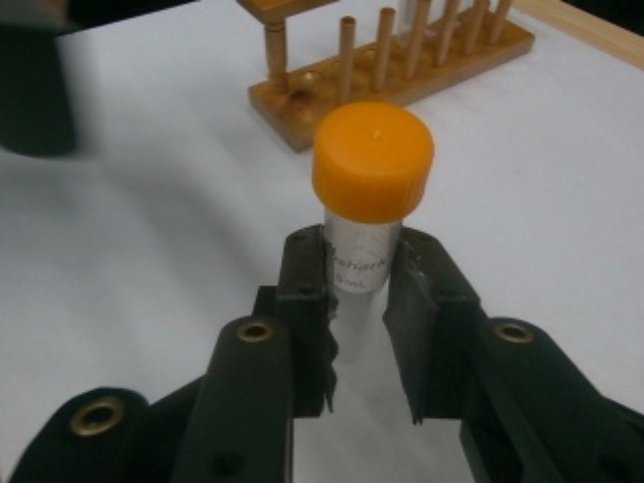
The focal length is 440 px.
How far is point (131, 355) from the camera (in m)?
0.209
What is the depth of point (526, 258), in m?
0.244
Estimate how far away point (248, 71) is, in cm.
35.9
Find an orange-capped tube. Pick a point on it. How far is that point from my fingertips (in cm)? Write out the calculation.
Where the fingertips would meet: pixel (349, 266), depth ≈ 11.2 cm
Orange-capped tube: pixel (373, 145), depth ≈ 5.9 cm
Ahead = object depth − fingertip depth = 5.9 − 11.2 = -5.3 cm
Right of the fingertips ≈ -0.1 cm
Down from the fingertips ≈ -1.9 cm
Distance = √(ahead² + right² + down²) = √((-5.3)² + (-0.1)² + (-1.9)²) = 5.6 cm
